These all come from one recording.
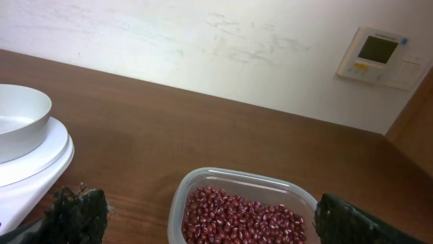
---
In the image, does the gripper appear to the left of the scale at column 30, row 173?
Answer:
nope
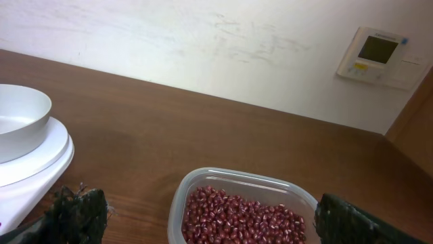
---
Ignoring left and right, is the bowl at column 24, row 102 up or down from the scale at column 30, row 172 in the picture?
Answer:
up
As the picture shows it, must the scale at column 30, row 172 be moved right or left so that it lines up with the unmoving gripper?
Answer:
right
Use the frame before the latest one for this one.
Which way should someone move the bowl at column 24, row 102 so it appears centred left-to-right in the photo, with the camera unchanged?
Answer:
right
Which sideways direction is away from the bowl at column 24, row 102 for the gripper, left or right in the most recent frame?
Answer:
right
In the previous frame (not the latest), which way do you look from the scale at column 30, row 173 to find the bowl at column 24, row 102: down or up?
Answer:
up
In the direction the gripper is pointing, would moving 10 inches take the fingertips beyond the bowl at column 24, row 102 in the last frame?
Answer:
yep
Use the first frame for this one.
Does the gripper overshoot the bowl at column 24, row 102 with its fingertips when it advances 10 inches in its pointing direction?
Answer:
yep
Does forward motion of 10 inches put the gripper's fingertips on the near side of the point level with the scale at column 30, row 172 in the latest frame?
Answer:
nope
